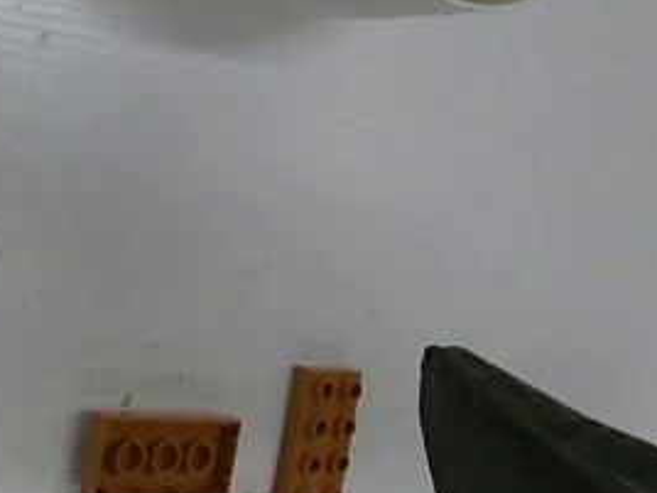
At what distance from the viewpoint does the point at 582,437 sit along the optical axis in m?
0.107

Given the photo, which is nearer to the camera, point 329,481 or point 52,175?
point 52,175

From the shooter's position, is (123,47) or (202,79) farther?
(202,79)

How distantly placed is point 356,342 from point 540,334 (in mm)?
132

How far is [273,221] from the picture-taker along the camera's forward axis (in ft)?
1.277

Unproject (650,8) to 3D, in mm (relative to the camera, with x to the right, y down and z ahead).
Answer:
(170, -127, 550)

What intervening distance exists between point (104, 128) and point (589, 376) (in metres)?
0.334

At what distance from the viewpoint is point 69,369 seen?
334mm

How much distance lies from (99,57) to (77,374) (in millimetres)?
112

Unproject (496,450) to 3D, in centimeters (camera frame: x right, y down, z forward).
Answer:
(2.0, 2.5, 12.2)

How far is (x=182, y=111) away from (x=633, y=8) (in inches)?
11.46

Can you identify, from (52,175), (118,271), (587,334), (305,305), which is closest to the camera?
(52,175)

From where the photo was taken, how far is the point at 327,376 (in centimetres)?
40.7

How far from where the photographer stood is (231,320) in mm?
381

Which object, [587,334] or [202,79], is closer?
[202,79]

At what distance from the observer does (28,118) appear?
1.020 feet

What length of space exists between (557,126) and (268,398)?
21.4cm

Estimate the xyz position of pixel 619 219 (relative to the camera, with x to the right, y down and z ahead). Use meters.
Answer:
(0.156, -0.014, 0.556)

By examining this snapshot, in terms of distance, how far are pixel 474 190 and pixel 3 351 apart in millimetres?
244

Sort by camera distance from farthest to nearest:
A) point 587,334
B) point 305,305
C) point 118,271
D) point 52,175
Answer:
point 587,334 > point 305,305 > point 118,271 > point 52,175

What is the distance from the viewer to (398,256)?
1.447ft

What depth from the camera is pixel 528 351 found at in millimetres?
516

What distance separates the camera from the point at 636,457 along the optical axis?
0.102 metres
